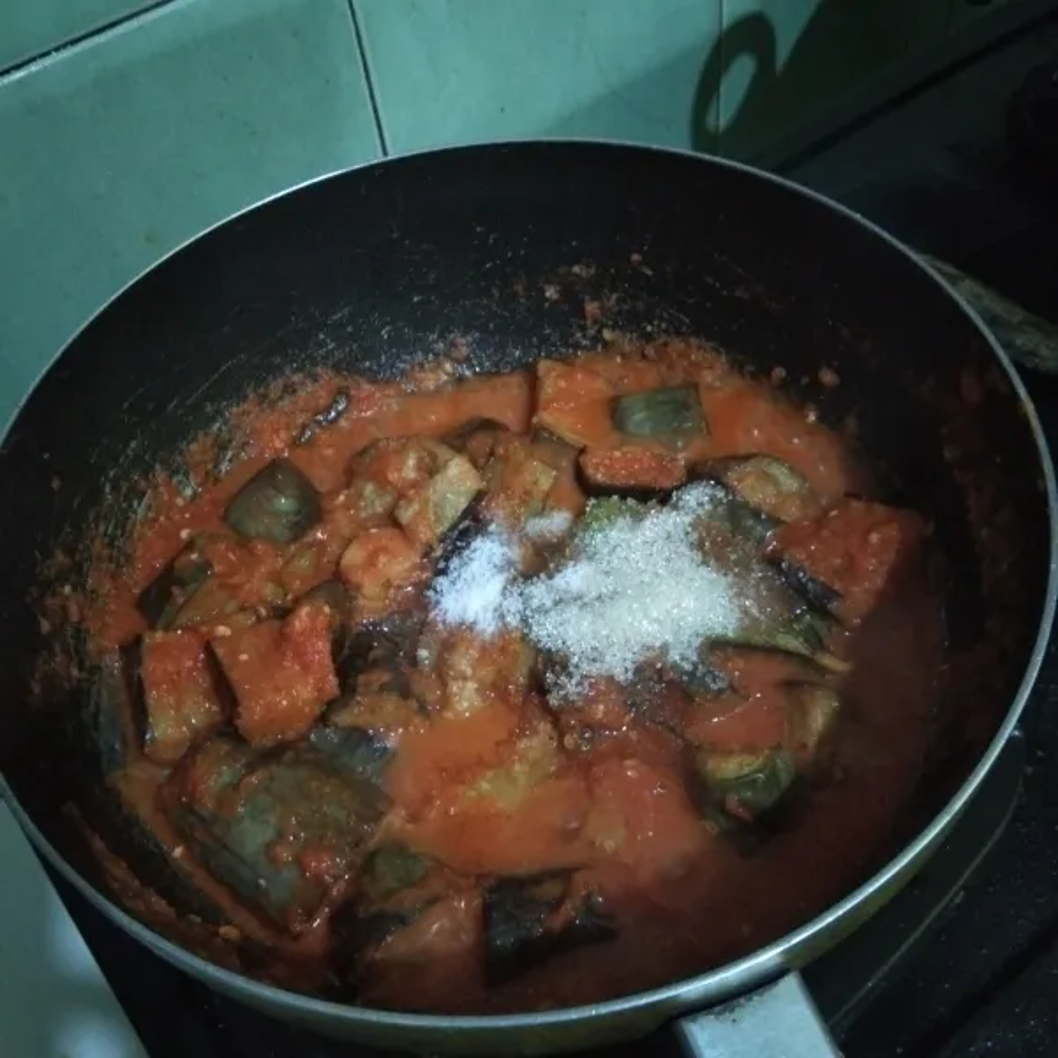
width (the cooked vegetable chunk at (274, 824)) = 0.038 m
